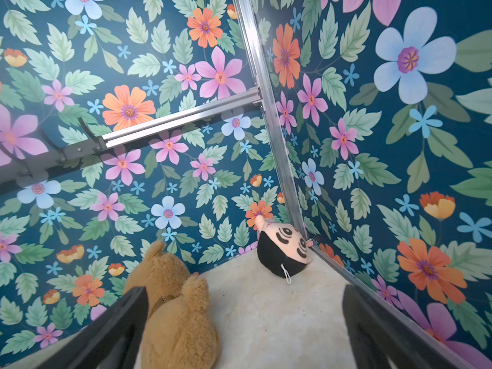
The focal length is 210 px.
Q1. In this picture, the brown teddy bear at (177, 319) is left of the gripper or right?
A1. left

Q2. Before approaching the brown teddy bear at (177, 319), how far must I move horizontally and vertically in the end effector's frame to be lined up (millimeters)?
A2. left by 91 / down by 216

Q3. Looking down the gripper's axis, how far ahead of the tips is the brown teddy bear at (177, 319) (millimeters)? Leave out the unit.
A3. 120

